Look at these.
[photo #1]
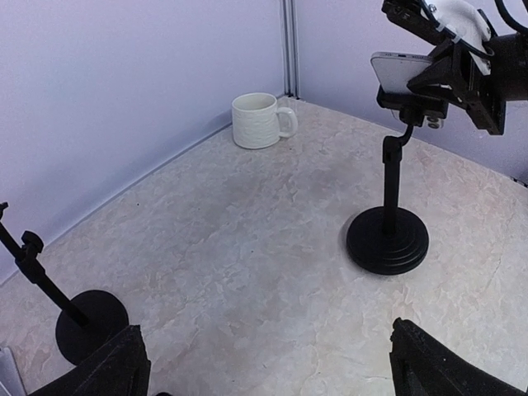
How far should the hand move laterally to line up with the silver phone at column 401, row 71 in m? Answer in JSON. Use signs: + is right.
{"right_m": 0.133}
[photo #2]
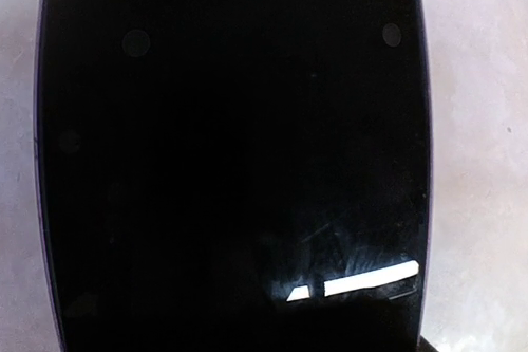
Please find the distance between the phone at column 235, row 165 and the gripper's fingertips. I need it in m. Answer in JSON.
{"result_m": 0.058}
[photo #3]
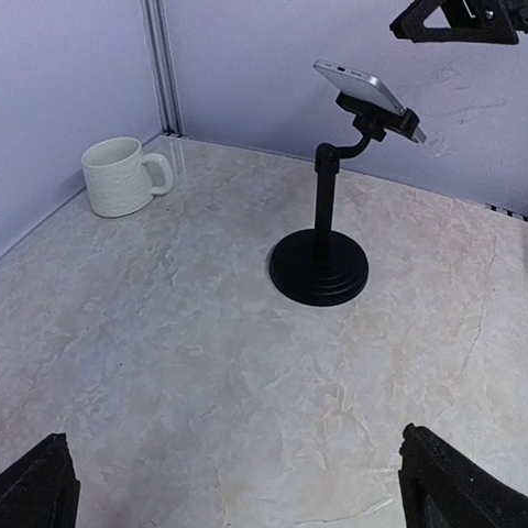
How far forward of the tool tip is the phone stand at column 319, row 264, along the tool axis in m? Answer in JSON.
{"result_m": 0.313}
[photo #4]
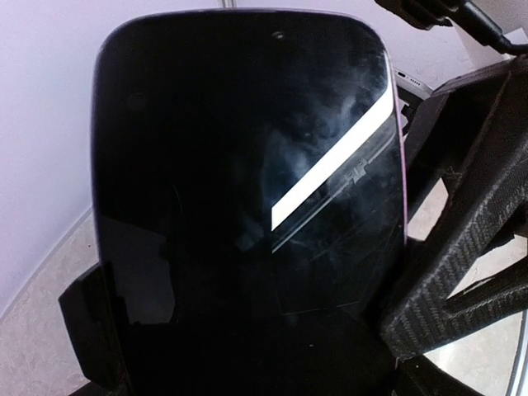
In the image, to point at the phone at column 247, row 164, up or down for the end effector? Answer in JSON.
{"result": "up"}
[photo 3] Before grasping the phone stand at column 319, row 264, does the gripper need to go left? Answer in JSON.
{"result": false}
